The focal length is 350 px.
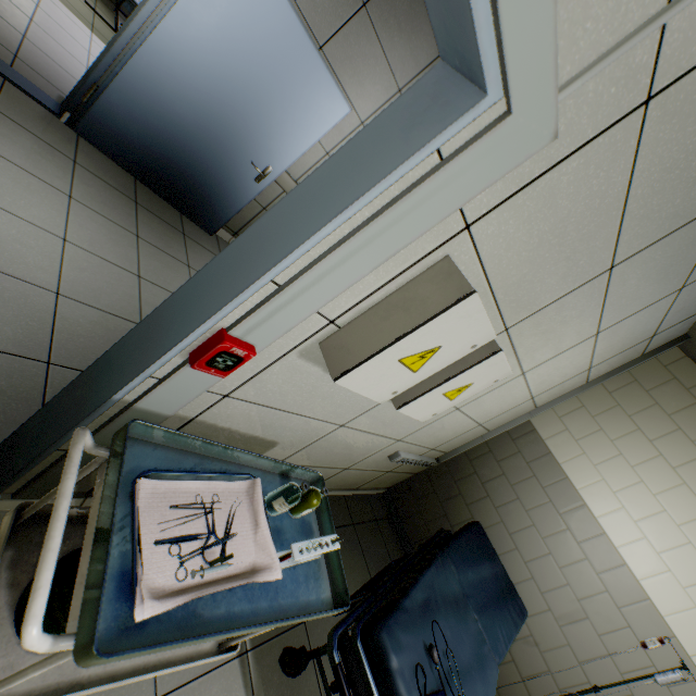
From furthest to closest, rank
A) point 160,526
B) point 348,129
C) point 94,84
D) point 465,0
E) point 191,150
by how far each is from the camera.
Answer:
point 348,129 → point 191,150 → point 94,84 → point 160,526 → point 465,0

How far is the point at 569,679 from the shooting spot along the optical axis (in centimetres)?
288

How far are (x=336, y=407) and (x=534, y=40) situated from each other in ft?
4.64

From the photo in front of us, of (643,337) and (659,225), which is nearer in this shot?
(659,225)

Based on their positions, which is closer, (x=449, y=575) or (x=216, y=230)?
(x=449, y=575)

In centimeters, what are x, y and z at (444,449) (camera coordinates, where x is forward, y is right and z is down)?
(344, 95, 100)

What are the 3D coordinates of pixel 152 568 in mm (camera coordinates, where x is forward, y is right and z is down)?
(864, -485, 547)

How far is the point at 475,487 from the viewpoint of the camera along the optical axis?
3.67 meters

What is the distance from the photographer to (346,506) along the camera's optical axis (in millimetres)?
3346

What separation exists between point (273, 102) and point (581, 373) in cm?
361

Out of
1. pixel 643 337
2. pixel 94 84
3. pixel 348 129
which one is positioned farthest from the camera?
pixel 348 129

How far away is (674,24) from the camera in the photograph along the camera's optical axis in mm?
713

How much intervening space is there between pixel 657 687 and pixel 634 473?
1.54m

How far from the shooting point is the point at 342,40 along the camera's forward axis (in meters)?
3.18

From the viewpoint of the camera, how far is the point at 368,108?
3.72 meters

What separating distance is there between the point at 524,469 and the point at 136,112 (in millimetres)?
4869

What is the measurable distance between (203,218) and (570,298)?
12.0 ft

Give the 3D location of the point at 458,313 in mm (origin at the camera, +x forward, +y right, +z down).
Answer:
(1027, 326, -101)

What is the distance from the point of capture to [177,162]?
132 inches

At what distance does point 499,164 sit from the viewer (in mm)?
824

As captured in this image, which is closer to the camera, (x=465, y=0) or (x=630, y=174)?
(x=465, y=0)

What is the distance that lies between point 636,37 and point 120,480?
1483 millimetres

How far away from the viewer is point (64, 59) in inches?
140
